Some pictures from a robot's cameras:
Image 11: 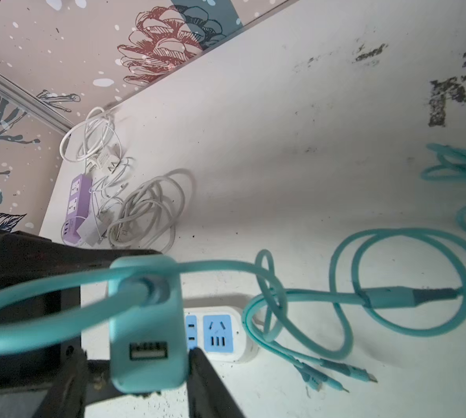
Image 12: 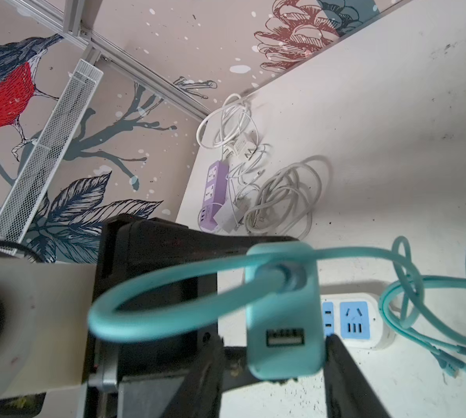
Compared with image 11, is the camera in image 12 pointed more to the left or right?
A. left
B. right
A
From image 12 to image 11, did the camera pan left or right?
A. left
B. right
B
